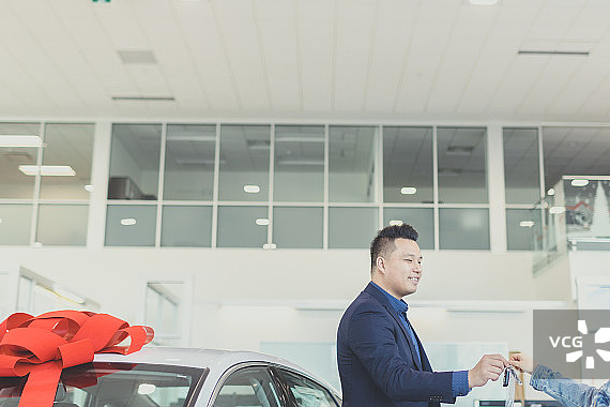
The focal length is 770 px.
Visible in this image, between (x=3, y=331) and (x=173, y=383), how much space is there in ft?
1.85

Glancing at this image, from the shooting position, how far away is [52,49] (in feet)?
31.8

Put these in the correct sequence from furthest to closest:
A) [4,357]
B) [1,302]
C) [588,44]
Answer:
[588,44], [1,302], [4,357]

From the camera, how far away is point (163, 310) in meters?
10.8

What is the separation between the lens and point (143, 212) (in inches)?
466

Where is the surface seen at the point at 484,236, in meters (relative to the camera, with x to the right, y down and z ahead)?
(2.72, 0.50, 11.64)

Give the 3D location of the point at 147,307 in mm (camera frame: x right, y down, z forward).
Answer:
(-2046, 1356, 10156)

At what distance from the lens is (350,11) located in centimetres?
848

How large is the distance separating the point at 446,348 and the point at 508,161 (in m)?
3.39

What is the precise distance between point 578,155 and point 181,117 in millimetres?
6716

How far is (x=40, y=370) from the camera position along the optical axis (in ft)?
7.27

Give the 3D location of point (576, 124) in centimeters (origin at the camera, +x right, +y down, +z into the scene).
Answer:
(419, -122, 1178)

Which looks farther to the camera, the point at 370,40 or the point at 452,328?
the point at 452,328

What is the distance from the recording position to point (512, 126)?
12.0 m

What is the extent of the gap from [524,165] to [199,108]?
16.6ft

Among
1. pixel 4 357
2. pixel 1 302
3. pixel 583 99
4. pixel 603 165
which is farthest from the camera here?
pixel 603 165

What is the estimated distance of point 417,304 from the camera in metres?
10.7

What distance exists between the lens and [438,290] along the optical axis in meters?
11.4

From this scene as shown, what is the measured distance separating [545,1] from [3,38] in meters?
6.27

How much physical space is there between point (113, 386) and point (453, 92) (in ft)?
29.8

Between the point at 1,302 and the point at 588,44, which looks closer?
the point at 1,302

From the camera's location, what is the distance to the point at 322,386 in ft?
11.1

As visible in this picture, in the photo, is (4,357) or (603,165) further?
(603,165)
